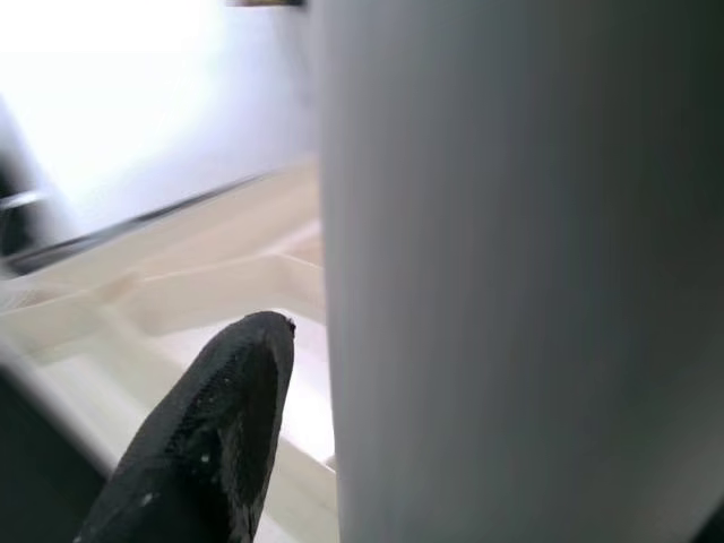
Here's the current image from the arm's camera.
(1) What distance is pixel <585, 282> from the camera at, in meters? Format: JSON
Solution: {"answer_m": 0.051}
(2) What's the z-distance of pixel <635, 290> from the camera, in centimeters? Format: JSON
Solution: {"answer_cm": 4.9}
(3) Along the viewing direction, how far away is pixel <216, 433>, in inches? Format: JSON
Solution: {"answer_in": 2.5}
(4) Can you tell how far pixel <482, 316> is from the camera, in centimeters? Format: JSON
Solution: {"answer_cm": 6.1}
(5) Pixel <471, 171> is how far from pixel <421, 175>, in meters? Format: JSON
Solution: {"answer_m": 0.008}
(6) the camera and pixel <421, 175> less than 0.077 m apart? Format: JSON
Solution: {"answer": true}
